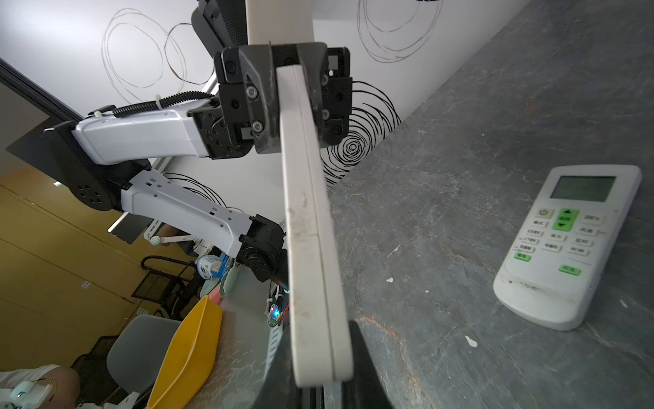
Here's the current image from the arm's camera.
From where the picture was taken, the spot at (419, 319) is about 0.257 metres away.
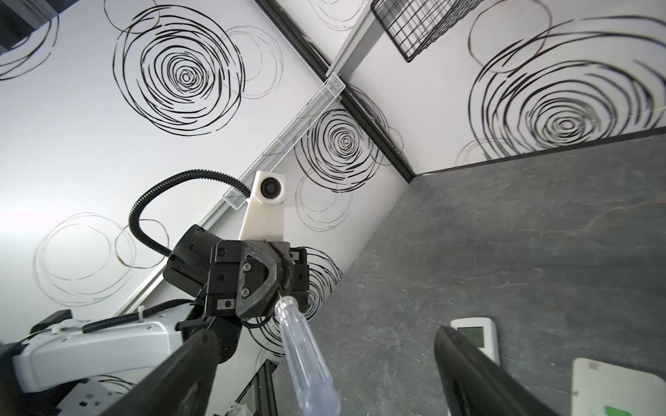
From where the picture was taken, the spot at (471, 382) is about 0.072 metres away.
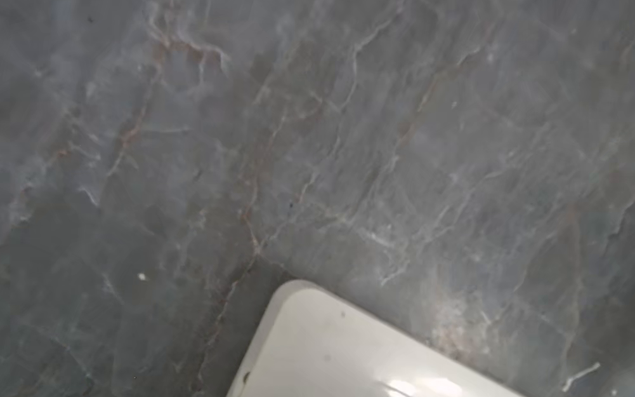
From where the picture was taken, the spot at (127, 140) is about 0.108 metres away.
